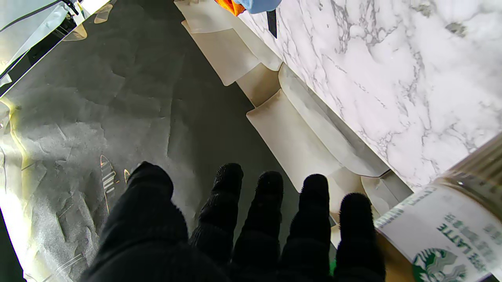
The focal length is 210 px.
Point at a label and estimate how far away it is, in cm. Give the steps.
Position in the image: (440, 227)
Opposite edges: (411, 263), (484, 208)
Apparent span = sqrt((484 - 411)**2 + (263 - 208)**2) = 91 px
Real span ~ 4.7 cm
Distance = focal length * real span / apparent span = 210 * 4.7 / 91 = 10.8 cm
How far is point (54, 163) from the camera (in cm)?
80.8
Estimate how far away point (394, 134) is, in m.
0.292
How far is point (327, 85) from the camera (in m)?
0.373
